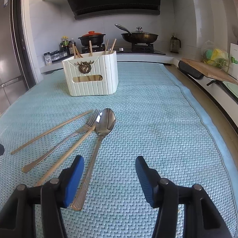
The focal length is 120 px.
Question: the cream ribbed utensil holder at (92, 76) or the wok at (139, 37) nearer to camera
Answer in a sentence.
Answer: When the cream ribbed utensil holder at (92, 76) and the wok at (139, 37) are compared by distance to the camera, the closer is the cream ribbed utensil holder.

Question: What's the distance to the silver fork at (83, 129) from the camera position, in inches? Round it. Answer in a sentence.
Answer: The range from the camera to the silver fork at (83, 129) is 9 in.

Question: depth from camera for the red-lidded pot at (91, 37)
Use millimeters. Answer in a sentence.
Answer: The red-lidded pot at (91, 37) is at a depth of 814 mm.

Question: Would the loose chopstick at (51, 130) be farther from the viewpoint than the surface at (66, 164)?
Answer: yep

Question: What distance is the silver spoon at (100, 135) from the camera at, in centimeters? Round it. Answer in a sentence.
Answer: The estimated depth of the silver spoon at (100, 135) from the camera is 22 cm.

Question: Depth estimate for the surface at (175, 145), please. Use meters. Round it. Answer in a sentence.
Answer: The estimated depth of the surface at (175, 145) from the camera is 0.20 m.

